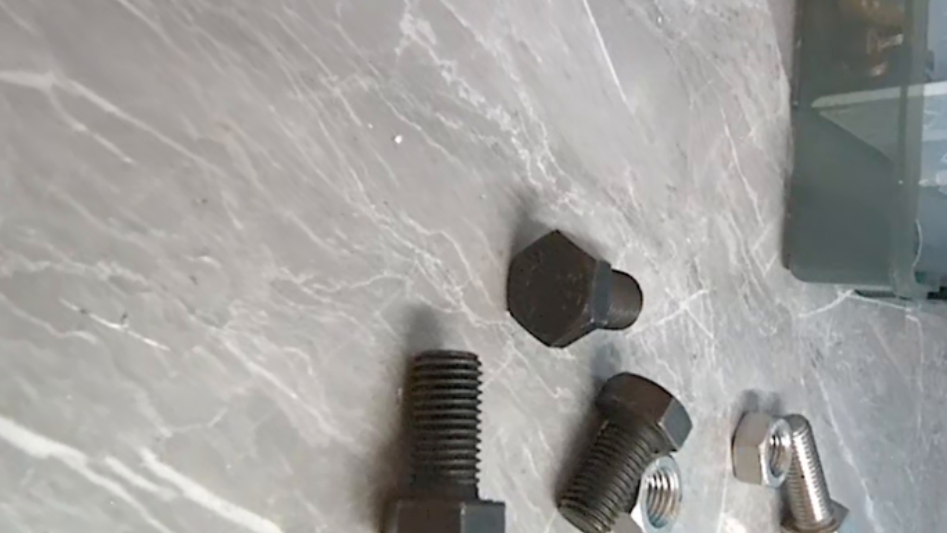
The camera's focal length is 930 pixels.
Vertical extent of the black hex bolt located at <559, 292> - 0.023 m.
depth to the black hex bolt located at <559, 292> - 0.226 m.
